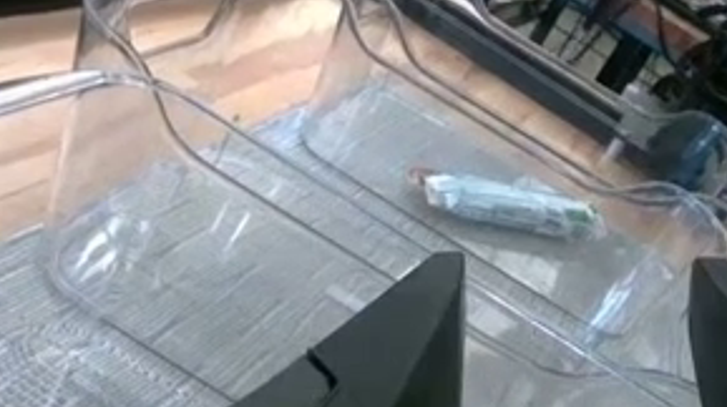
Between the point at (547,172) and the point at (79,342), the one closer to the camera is the point at (79,342).
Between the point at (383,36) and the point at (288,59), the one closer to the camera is the point at (288,59).
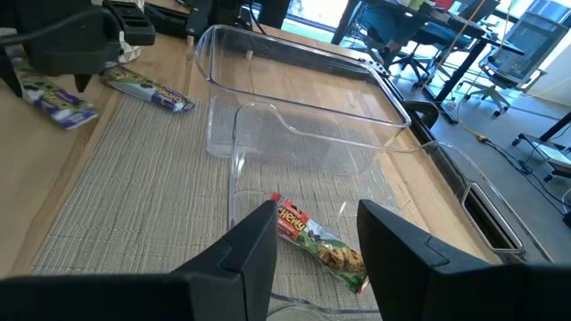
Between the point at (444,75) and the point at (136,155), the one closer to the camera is the point at (136,155).
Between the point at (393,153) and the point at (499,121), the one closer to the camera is the point at (393,153).
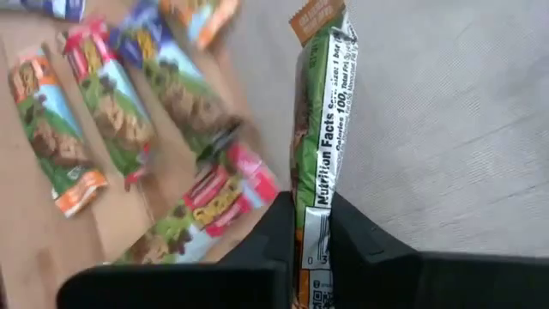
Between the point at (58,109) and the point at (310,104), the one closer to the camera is the point at (310,104).
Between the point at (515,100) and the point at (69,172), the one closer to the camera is the point at (515,100).
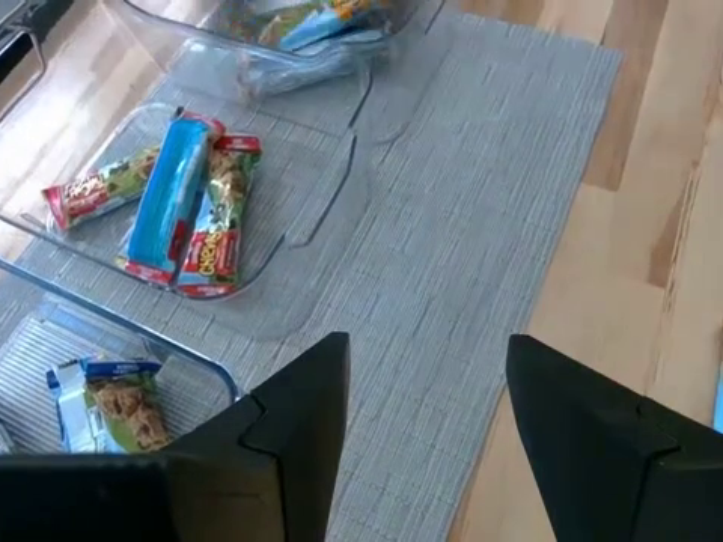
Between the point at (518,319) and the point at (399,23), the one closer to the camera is the point at (518,319).
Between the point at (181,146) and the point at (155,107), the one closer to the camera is the point at (181,146).
